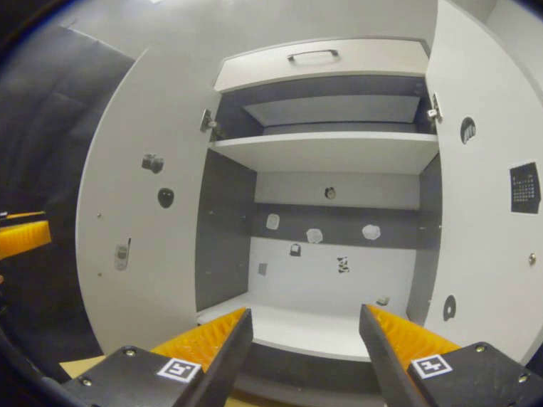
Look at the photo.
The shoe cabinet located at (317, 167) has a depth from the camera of 22.6 in.
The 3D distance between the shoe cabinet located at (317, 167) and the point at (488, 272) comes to 19.2 in.
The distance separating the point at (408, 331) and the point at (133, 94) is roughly 19.3 in.
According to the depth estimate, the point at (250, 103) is 21.7 in from the camera.
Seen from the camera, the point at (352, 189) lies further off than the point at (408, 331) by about 19.6 in.
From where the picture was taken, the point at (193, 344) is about 3.6 in away.
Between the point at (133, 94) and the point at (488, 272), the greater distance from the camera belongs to the point at (133, 94).
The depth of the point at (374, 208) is 21.8 in.
